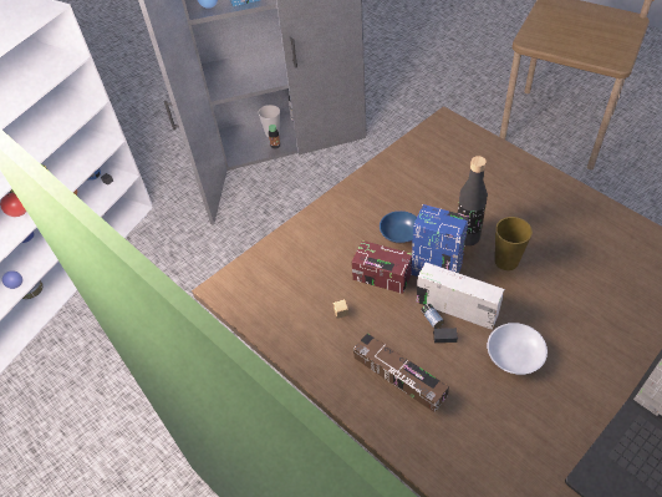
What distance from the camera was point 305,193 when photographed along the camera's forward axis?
8.455 feet

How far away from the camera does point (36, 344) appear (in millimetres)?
2201

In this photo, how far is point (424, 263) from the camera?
137.2 cm

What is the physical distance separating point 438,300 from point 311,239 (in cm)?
34.8

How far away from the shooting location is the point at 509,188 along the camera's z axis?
1.575 meters

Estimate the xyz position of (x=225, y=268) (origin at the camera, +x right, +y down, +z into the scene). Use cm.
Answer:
(-23.3, 4.6, 147.0)

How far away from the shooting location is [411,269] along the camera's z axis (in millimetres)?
1407

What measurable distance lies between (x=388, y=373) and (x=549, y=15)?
1836 mm

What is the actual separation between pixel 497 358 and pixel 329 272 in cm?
41.8

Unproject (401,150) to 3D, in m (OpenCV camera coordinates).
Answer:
(0.185, -0.256, 1.690)

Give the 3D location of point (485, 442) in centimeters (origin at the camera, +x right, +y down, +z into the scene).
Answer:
(28.6, 36.0, 115.5)

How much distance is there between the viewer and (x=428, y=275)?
130.1cm

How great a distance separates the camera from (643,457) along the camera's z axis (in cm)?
109.8

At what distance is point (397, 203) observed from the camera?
5.138 ft

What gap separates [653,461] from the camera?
1092 mm

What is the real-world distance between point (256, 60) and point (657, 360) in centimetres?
196.1
